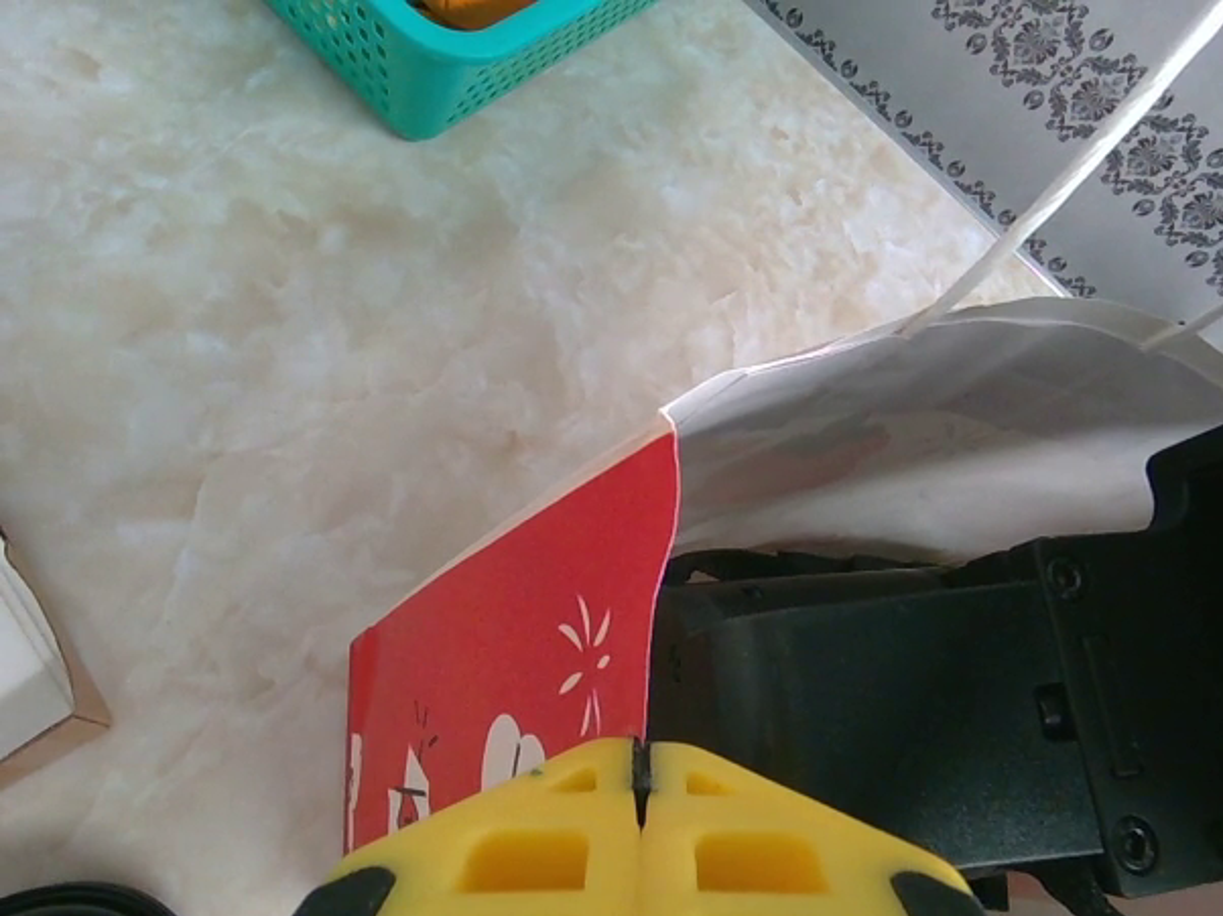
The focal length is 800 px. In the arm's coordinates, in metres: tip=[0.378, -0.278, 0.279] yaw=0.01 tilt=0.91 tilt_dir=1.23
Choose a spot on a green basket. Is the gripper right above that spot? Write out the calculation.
Green basket: pixel (427, 76)
Going straight down, the gripper lands at: (377, 803)
Offset right in the image ≈ -0.025 m (measured in the arm's xy plane; from this camera angle, the point appears right of the landing spot)
Offset up in the image ≈ 0.299 m
Image right, in the arm's axes = (cos(yaw), sin(yaw)) = (cos(0.01), sin(0.01)) = (1.000, 0.010)
Image up, in the arm's axes = (-sin(yaw), cos(yaw)) = (-0.010, 1.000)
Move = offset right × image right + offset up × image up = -0.025 × (1.000, 0.010) + 0.299 × (-0.010, 1.000) = (-0.028, 0.299) m
Target = tip + move = (0.378, -0.278) + (-0.028, 0.299) = (0.350, 0.021) m
Length of the move = √((-0.028)² + 0.299²) = 0.300 m
Lined up (within 0.02 m)? 0.300 ≥ 0.02, so no
